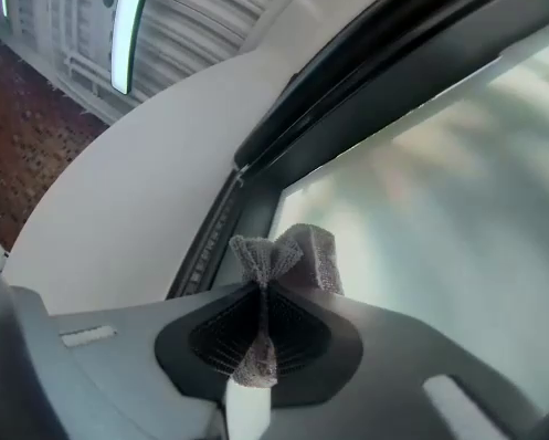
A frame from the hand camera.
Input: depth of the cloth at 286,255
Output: 11.2 cm.
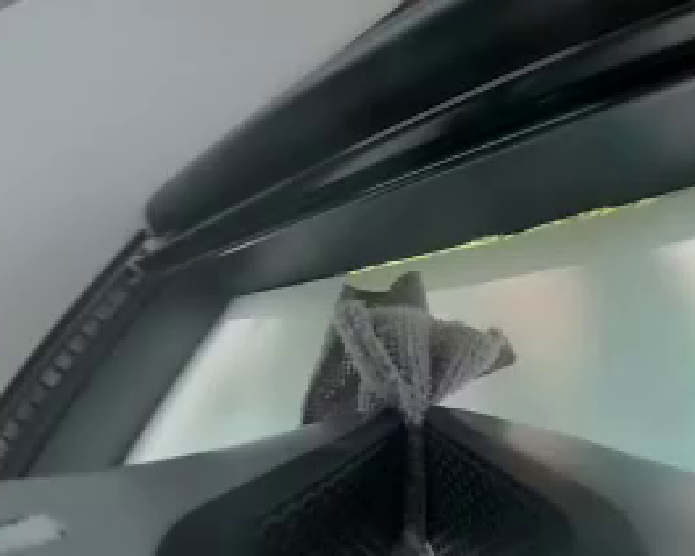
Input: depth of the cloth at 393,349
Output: 11.5 cm.
